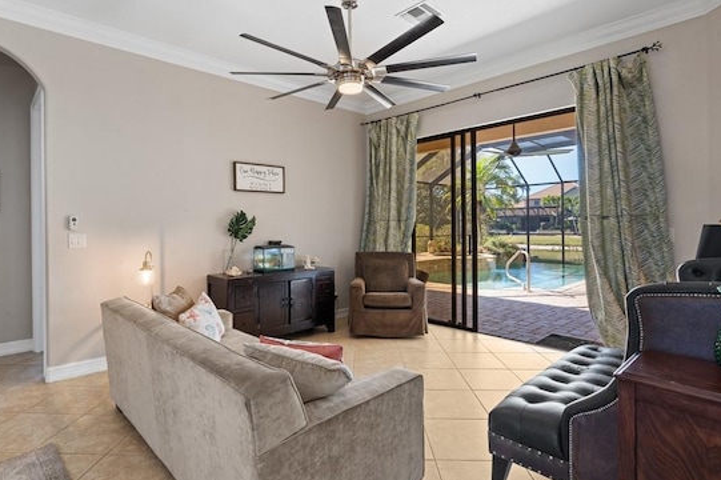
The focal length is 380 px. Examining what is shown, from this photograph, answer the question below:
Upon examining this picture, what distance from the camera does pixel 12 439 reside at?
2.28m

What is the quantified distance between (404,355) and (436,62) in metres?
2.67

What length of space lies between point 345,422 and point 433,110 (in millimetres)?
4226

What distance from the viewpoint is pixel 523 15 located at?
10.7 feet

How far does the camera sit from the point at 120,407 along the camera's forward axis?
2508mm

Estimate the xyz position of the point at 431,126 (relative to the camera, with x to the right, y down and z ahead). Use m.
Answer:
(0.89, -1.46, 4.91)

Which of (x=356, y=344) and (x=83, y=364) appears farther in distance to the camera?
(x=356, y=344)

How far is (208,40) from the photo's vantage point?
3550 mm

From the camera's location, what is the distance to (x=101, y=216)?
333cm

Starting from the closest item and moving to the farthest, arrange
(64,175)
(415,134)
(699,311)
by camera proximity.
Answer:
(699,311), (64,175), (415,134)

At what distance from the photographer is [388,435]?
5.49ft

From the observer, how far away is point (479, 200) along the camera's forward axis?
15.4 ft

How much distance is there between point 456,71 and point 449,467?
396 cm

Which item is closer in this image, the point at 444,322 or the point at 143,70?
the point at 143,70

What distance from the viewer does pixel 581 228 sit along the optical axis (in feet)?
12.4

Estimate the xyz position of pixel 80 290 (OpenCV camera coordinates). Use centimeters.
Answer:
(-245, 43, 326)

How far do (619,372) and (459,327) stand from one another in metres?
3.63

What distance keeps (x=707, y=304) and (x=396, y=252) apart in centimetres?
368

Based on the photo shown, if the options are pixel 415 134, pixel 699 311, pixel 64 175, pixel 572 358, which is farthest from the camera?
pixel 415 134

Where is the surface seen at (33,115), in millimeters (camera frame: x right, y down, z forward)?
(-3331, -1271, 3732)

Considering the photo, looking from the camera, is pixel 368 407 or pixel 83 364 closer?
pixel 368 407

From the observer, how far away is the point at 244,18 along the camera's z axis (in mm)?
3167

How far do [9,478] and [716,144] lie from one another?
16.5 ft
